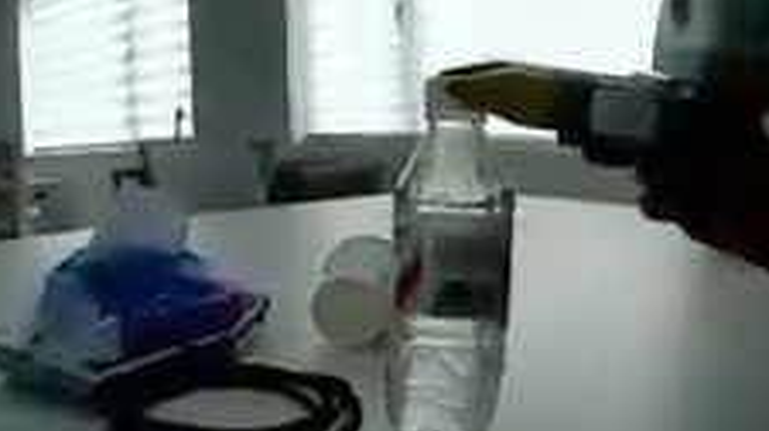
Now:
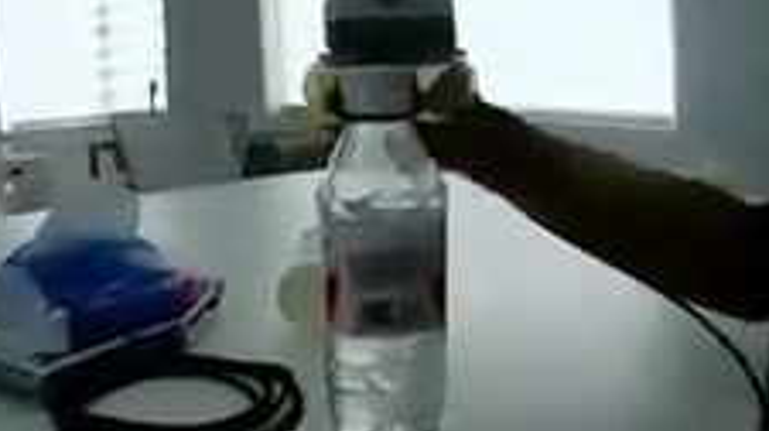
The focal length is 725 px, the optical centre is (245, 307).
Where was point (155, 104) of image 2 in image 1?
[180, 131]
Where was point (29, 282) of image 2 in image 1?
[81, 289]
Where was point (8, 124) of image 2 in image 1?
[32, 148]
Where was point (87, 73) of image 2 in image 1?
[112, 99]
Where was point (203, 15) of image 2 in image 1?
[229, 43]
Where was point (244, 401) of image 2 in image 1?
[302, 410]
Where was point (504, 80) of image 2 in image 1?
hidden
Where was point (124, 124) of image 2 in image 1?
[151, 150]
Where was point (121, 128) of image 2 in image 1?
[148, 154]
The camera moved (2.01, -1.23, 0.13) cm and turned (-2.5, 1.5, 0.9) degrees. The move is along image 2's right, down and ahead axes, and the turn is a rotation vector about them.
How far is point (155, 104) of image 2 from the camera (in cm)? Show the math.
Same point in image 1: (180, 131)
Lens distortion: small
With the camera's turn undone = (180, 131) rotated by (2.5, -1.5, -0.9) degrees = (157, 98)
Parallax in y = 98 - 104 = -6 px, too small to triangulate
Depth by eye: about 381.4 cm
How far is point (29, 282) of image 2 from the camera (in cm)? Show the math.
Same point in image 1: (81, 289)
Lens distortion: too large to triangulate
Depth by eye: about 45.3 cm
